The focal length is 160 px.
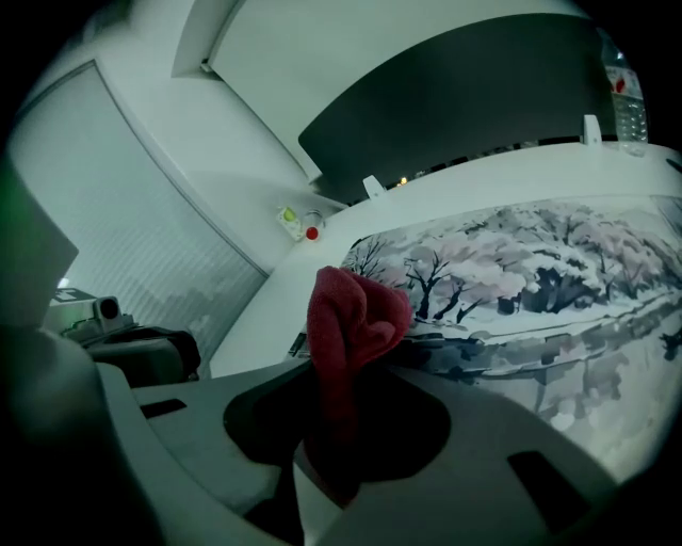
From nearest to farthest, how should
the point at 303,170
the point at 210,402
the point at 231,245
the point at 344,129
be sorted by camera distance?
the point at 210,402 → the point at 344,129 → the point at 231,245 → the point at 303,170

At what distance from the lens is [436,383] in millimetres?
61

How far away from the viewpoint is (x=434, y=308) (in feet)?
0.392

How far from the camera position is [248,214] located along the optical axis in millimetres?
495

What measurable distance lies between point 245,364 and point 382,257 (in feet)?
0.927

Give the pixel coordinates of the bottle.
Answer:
(623, 92)

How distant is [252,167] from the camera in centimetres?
49.5

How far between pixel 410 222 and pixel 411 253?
0.075 m

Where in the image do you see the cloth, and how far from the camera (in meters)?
[351, 315], 0.093 meters

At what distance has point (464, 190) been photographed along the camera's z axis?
196mm

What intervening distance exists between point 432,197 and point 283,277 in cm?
37.2

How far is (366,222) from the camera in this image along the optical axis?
32.6 centimetres

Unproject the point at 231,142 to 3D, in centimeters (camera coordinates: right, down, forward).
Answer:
(-40.8, -50.2, 43.4)

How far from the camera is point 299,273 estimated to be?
1.155ft

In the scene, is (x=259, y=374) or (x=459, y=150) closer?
(x=259, y=374)

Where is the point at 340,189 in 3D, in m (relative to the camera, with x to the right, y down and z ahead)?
(0.000, -0.250, 0.432)

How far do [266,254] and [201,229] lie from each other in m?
0.230

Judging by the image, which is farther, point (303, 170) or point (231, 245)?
point (303, 170)

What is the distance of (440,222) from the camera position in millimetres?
183
